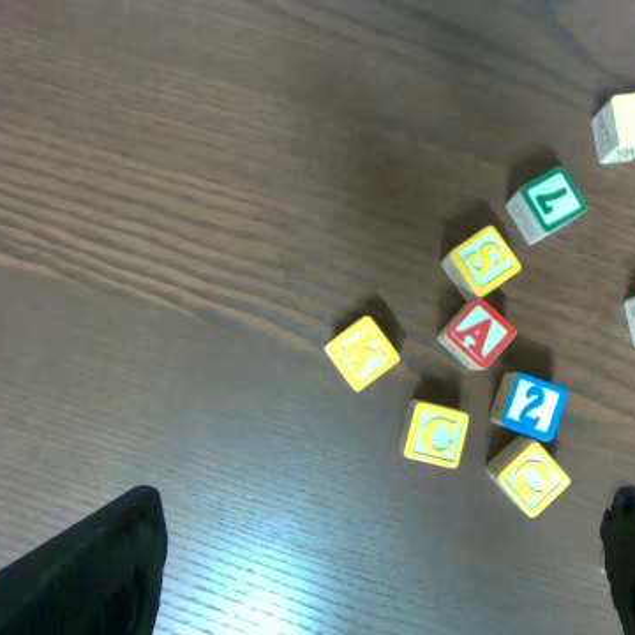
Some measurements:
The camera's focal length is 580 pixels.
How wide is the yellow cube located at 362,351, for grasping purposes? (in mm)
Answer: ~31 mm
